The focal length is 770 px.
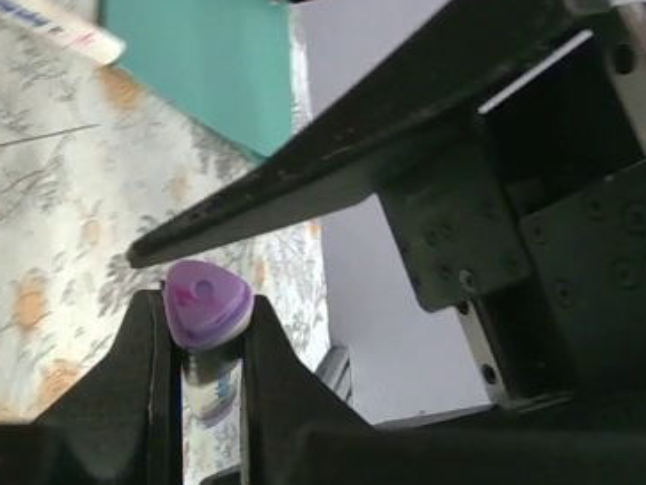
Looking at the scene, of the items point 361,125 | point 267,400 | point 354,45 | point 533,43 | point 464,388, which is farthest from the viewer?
point 464,388

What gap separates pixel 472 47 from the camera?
15.8 centimetres

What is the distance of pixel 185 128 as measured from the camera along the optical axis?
371mm

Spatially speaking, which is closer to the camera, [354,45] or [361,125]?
[361,125]

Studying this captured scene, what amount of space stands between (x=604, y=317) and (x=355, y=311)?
0.61 meters

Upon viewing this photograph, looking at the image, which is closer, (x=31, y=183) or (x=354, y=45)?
(x=31, y=183)

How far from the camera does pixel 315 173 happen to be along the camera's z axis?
6.89 inches

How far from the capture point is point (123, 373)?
0.10m

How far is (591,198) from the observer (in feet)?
0.54

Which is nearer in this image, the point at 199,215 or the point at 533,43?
the point at 533,43

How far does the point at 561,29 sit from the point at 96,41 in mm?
174

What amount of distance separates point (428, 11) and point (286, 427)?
26.42 inches

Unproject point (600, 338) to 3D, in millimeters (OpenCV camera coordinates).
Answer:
(57, 20, 170)

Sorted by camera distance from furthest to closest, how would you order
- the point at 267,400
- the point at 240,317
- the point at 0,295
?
1. the point at 0,295
2. the point at 240,317
3. the point at 267,400

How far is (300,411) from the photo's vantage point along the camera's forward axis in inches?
3.44

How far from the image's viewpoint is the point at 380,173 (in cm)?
19.5

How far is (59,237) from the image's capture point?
0.825ft

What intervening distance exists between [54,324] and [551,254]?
15.8 centimetres

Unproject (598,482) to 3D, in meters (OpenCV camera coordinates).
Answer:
(0.012, 0.010, 0.035)

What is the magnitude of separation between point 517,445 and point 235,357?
0.08 metres

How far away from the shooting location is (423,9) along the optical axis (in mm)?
705

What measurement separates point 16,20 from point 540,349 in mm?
176

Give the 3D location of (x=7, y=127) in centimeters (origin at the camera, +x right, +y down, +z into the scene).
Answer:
(-9.7, -3.5, 22.3)
